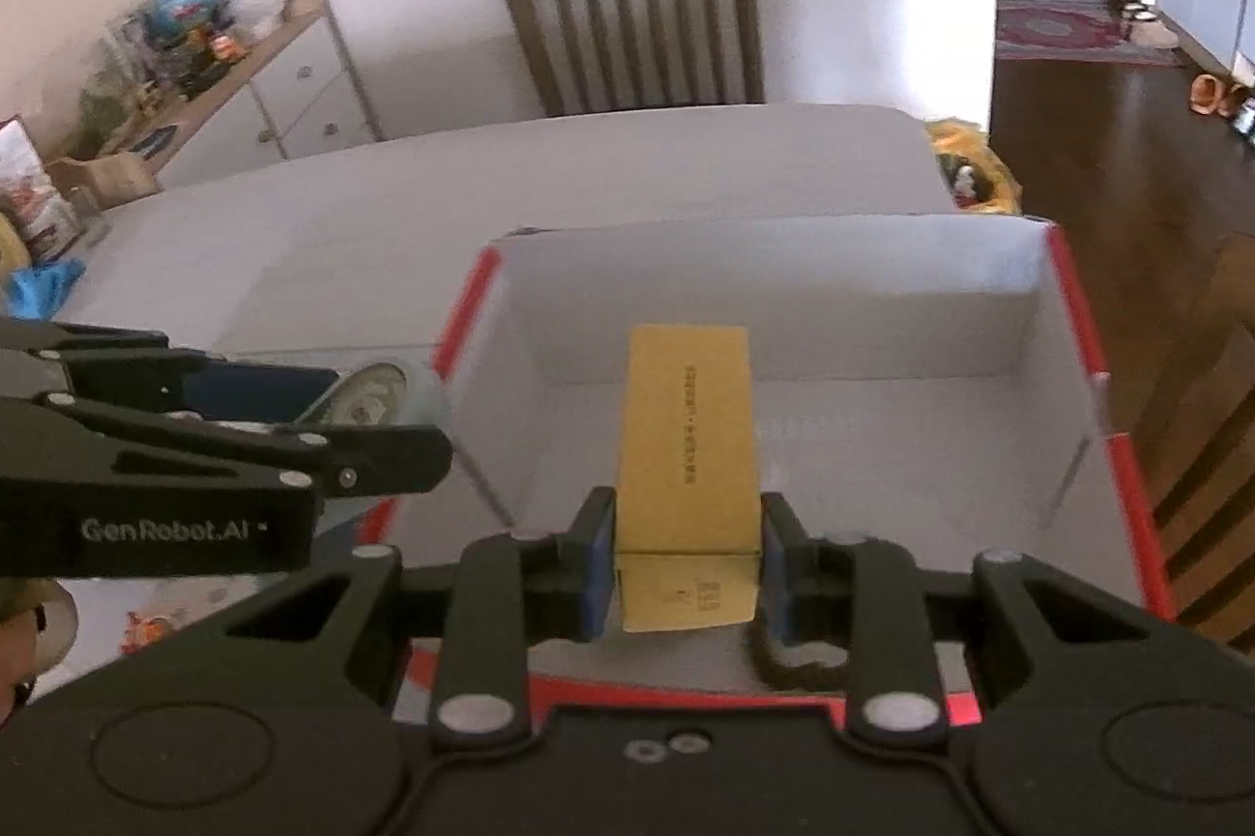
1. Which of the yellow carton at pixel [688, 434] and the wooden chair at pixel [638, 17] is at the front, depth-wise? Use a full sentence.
Looking at the yellow carton at pixel [688, 434] and the wooden chair at pixel [638, 17], what sits nearer the lens is the yellow carton.
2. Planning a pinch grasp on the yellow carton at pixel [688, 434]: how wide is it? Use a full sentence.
The span of the yellow carton at pixel [688, 434] from edge to edge is 1.0 inches.
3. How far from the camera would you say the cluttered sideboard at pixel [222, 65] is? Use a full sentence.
The cluttered sideboard at pixel [222, 65] appears at a camera distance of 41.1 inches.
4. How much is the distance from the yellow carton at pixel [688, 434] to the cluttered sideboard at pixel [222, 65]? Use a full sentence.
The distance of the yellow carton at pixel [688, 434] from the cluttered sideboard at pixel [222, 65] is about 53.1 inches.
